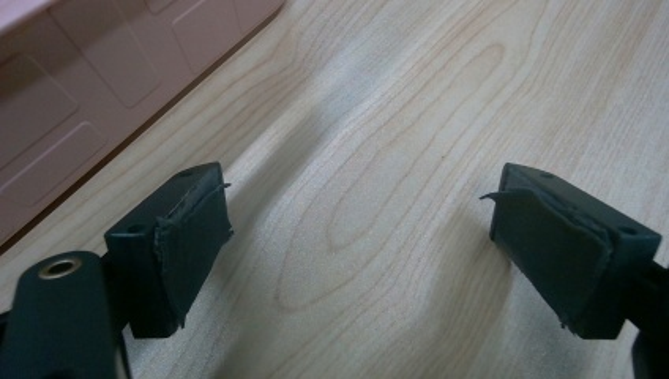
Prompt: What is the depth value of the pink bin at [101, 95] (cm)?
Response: 9.4 cm

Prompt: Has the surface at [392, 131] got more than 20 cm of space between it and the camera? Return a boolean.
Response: False

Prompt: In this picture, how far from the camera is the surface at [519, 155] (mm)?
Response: 113 mm

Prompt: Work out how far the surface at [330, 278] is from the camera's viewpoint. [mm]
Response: 96 mm

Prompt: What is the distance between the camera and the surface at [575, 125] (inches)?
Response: 4.7 in

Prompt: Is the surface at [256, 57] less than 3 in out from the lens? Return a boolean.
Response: False

